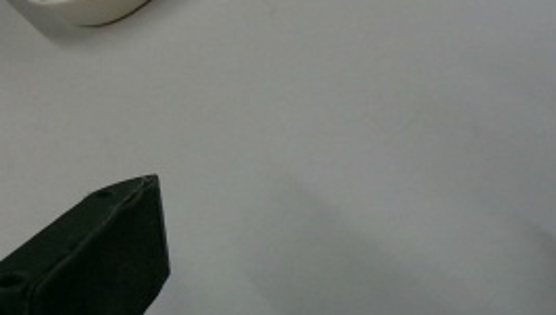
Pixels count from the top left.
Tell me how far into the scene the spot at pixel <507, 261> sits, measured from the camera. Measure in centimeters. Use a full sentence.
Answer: The distance between the lens and the spot at pixel <507, 261> is 10.4 cm.
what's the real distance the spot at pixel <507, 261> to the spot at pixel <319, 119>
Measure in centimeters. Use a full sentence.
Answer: Measured in 3D, the distance from the spot at pixel <507, 261> to the spot at pixel <319, 119> is 6.9 cm.
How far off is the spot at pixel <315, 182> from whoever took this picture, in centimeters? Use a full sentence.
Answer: The estimated depth of the spot at pixel <315, 182> from the camera is 13.2 cm.
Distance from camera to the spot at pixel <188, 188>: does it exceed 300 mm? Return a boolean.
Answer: false
